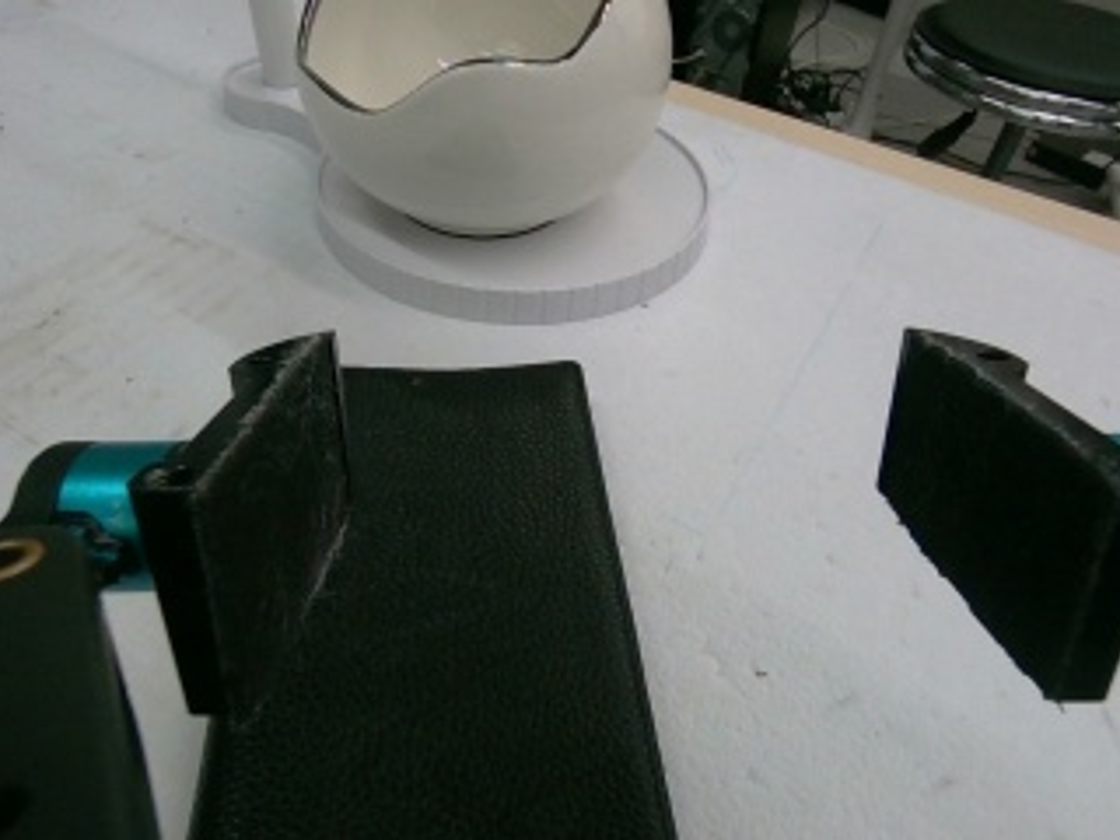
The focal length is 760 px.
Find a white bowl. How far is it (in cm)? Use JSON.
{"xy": [488, 99], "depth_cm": 22.3}
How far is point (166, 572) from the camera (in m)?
0.073
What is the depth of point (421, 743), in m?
0.160
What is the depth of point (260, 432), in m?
0.085
